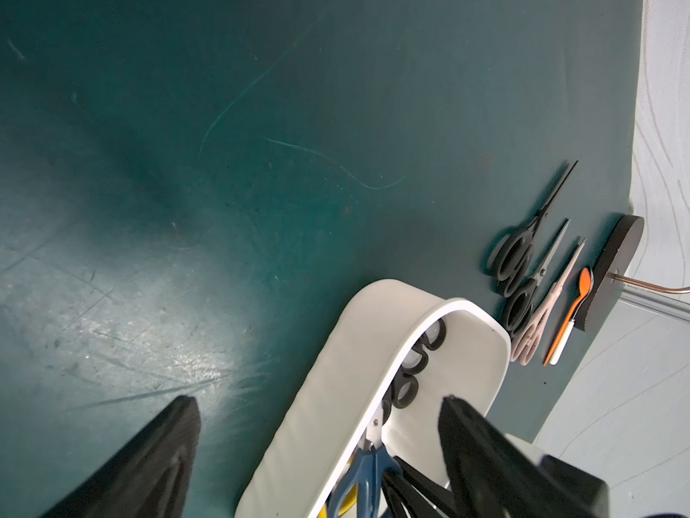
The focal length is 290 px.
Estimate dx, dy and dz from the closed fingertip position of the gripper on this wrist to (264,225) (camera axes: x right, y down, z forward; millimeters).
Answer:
(-37, -66, 62)

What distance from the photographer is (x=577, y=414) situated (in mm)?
742

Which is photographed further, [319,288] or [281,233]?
[319,288]

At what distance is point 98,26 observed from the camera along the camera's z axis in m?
0.10

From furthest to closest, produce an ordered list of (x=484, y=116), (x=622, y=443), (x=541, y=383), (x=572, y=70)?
(x=622, y=443)
(x=541, y=383)
(x=572, y=70)
(x=484, y=116)

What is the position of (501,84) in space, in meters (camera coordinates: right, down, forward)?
(0.128, -0.134, 0.247)

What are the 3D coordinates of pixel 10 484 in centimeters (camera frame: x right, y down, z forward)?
(-15.4, 9.7, 12.2)

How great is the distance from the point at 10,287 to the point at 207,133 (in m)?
0.10

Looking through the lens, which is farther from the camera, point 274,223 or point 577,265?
point 577,265

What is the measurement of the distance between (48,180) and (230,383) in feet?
0.43

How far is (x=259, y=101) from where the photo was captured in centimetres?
13.8

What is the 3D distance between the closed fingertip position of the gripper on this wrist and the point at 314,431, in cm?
9.9

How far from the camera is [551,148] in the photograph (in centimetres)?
33.1

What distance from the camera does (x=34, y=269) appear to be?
0.345 ft

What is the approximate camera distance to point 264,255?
16.4 cm

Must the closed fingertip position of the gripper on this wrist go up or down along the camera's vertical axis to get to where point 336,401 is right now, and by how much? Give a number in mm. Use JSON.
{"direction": "down", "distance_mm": 32}

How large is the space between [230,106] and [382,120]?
9.7cm

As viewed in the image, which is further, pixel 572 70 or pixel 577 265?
pixel 577 265

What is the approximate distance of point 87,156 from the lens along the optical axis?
105 mm

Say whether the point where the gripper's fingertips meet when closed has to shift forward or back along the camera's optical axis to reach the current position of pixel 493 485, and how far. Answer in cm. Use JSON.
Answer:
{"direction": "back", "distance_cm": 2.3}

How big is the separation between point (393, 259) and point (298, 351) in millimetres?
97

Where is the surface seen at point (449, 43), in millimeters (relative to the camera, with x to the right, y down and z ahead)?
(70, -136, 199)

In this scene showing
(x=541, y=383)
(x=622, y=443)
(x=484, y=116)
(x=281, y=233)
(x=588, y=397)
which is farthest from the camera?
(x=588, y=397)

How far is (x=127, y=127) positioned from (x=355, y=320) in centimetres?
15.7

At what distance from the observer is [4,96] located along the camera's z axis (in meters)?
0.09

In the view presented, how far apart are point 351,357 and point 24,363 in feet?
0.52

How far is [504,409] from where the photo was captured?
1.699ft
